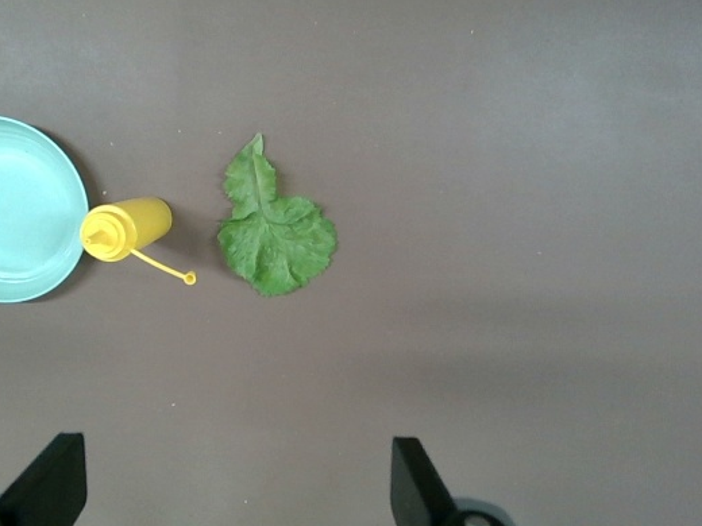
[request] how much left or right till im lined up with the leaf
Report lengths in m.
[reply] Right by 0.016 metres.
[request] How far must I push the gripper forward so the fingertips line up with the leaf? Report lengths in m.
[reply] 0.407 metres.
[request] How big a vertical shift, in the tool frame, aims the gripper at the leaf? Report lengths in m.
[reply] Up by 0.031 metres.
